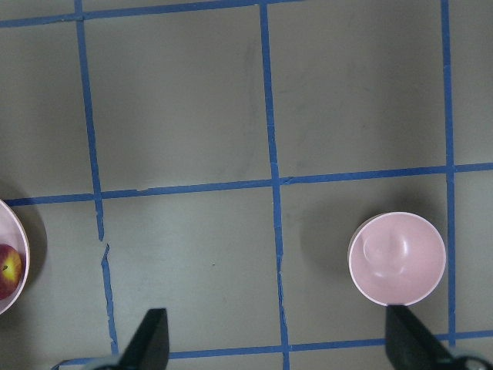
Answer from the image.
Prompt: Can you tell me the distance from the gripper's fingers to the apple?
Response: 0.447 m

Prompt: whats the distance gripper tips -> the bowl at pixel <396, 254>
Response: 0.381 m

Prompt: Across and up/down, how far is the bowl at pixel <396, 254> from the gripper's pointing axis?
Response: 0.188 m to the right / 0.070 m down

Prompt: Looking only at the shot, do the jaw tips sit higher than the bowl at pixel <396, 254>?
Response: no

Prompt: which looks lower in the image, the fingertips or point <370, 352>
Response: point <370, 352>

